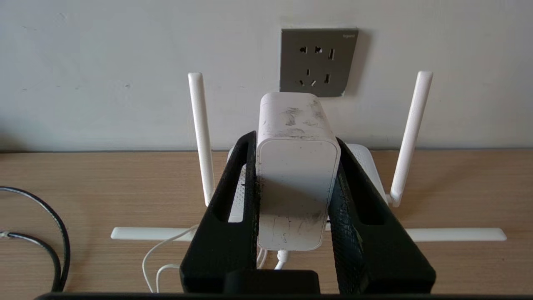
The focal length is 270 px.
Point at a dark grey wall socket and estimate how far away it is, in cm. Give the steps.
Pixel: (317, 49)
Edge pixels: (280, 60), (351, 63)
Apparent size = √((351 - 280)² + (63 - 60)²) = 71 px
Physical size ≈ 7.8 cm
Distance = focal length · physical size / apparent size = 270 · 7.8 / 71 = 29.7 cm
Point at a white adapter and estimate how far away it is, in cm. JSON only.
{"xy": [298, 149], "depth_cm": 9.2}
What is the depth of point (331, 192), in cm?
10.2
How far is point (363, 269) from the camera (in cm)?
6.6
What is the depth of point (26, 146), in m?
0.416
